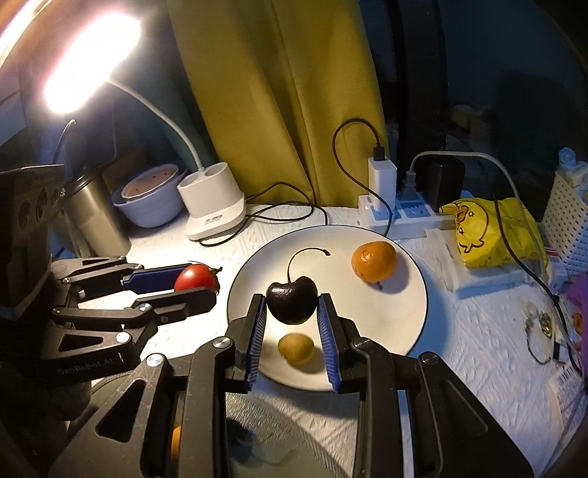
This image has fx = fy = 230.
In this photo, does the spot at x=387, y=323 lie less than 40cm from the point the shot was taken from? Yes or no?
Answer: yes
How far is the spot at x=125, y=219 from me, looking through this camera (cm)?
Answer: 33.3
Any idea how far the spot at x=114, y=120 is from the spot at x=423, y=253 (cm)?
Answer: 59.8
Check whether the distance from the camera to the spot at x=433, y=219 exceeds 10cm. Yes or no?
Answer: yes
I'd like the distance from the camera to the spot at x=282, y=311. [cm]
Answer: 11.5
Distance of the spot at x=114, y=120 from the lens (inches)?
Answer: 12.4
